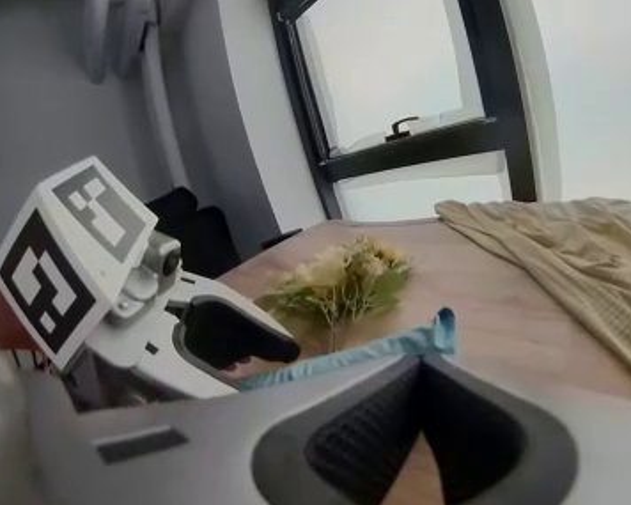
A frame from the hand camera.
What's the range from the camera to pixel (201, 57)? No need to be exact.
It's roughly 118cm from the lens.

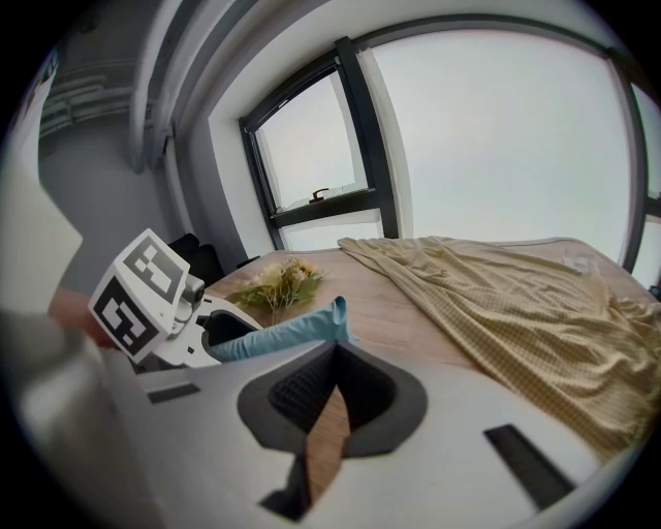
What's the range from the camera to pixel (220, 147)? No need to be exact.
It's roughly 79cm from the lens.

